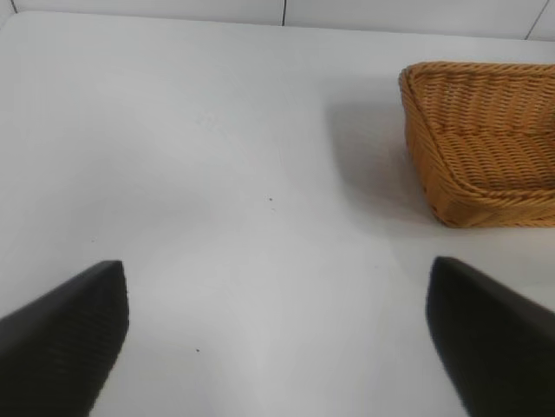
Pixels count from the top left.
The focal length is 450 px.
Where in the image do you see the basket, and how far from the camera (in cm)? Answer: <486, 140>, 53.1cm
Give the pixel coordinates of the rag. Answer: I don't see any rag in this image.
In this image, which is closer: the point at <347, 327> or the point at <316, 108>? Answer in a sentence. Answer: The point at <347, 327> is closer.
